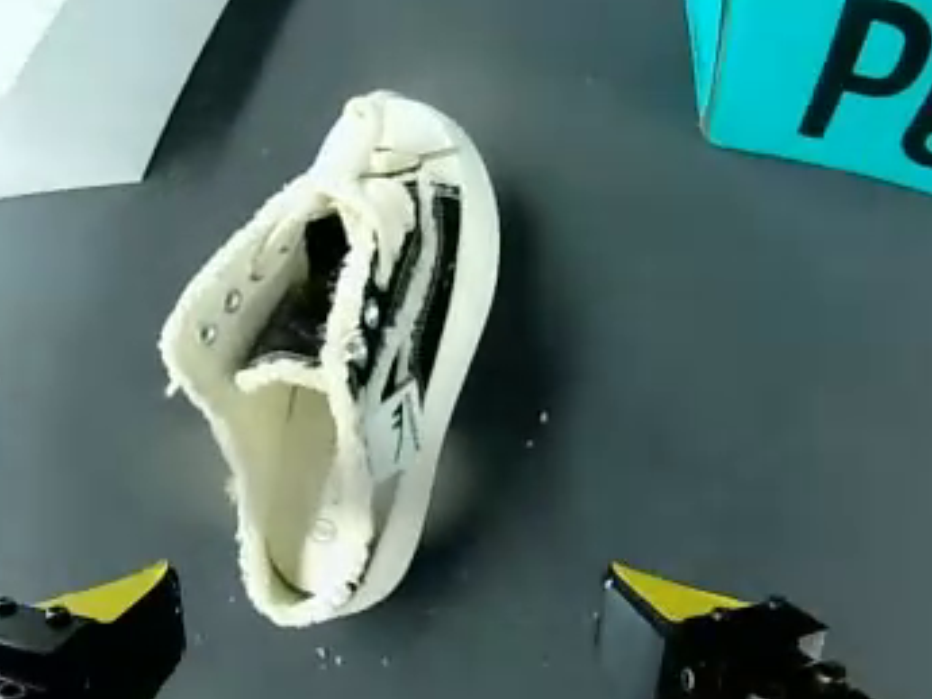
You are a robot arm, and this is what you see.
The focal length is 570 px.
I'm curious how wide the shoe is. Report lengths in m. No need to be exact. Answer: 0.13 m
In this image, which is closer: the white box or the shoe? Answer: The shoe
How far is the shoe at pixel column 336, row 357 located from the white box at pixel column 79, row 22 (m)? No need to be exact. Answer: 0.33 m
